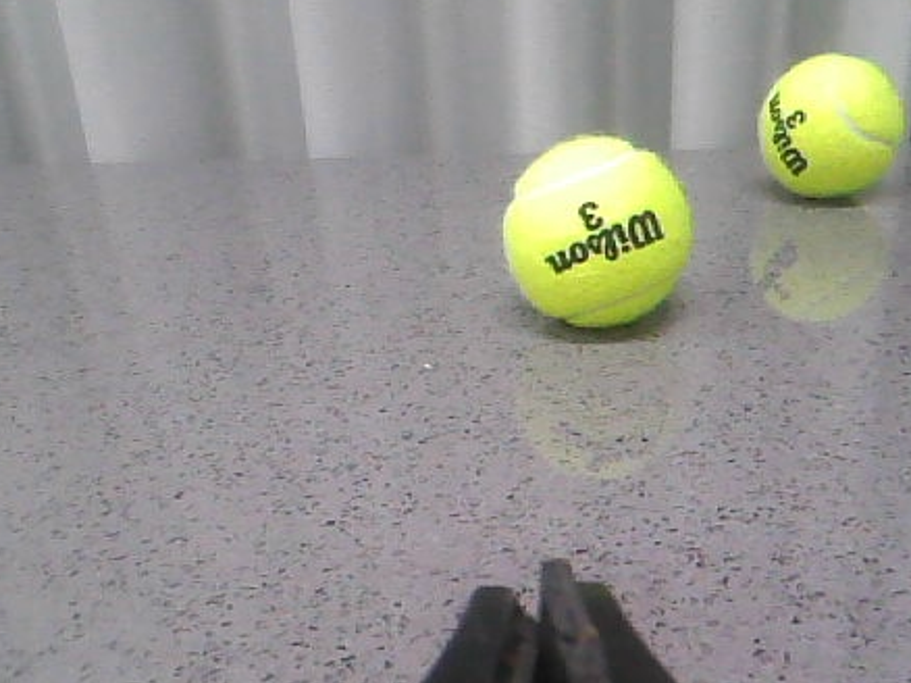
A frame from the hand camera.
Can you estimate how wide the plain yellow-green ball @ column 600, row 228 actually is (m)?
Maybe 0.066 metres.
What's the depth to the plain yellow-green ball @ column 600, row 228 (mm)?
Maybe 341 millimetres.
